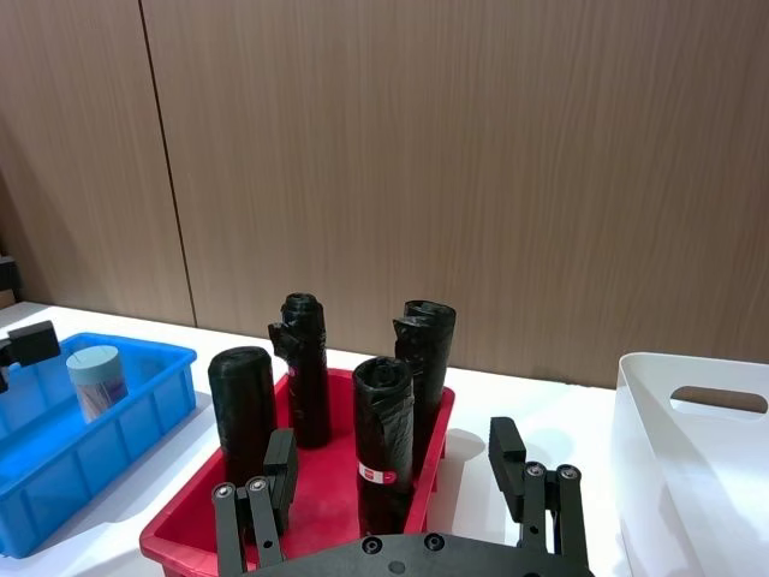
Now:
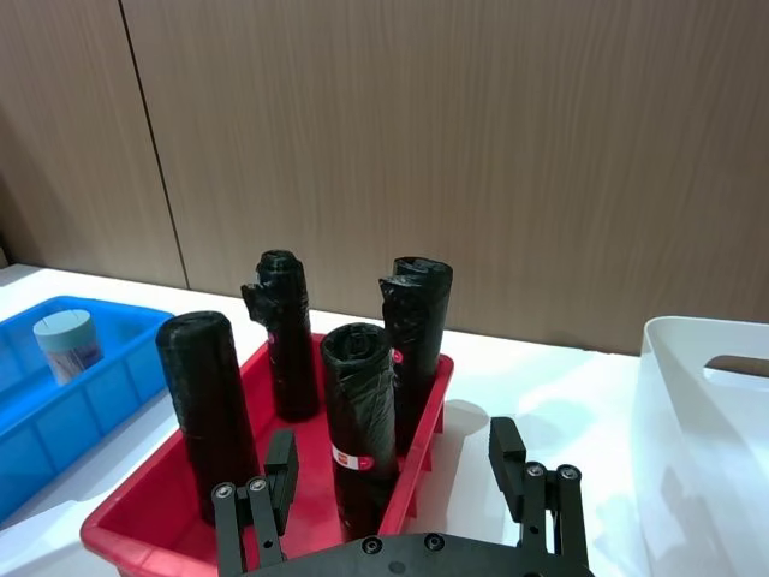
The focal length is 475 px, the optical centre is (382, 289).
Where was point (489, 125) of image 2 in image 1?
[482, 185]
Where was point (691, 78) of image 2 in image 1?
[650, 152]
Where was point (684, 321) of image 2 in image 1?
[652, 357]
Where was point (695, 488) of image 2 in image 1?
[663, 492]
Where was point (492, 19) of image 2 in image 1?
[484, 98]
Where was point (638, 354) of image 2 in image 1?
[614, 387]
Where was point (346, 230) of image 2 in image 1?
[351, 274]
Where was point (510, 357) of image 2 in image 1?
[501, 391]
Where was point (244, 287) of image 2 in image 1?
[271, 326]
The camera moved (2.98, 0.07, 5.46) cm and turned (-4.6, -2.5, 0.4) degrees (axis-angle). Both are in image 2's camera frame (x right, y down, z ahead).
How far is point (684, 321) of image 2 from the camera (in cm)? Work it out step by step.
Same point in image 1: (652, 357)
Lens distortion: small
Corrected for the turn = (652, 357) rotated by (4.6, 2.5, -0.4) degrees = (678, 318)
Parallax in x = 678 - 684 = -6 px, too small to triangulate
Depth by eye ≈ 36.7 cm
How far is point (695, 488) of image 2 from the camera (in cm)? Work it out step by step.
Same point in image 1: (663, 492)
Lens distortion: small
Corrected for the turn = (663, 492) rotated by (4.6, 2.5, -0.4) degrees = (684, 451)
Parallax in y = 451 - 488 = -37 px
Pixels from centre = 451 - 289 = 162 px
Depth = (focal length * move down - pixels from centre * move ahead) / parallax = (475 * 0.07 - 162 * 5.46) / (-37) = (33.25 - 884.52) / (-37) = -851.27 / (-37) = 23.0 cm
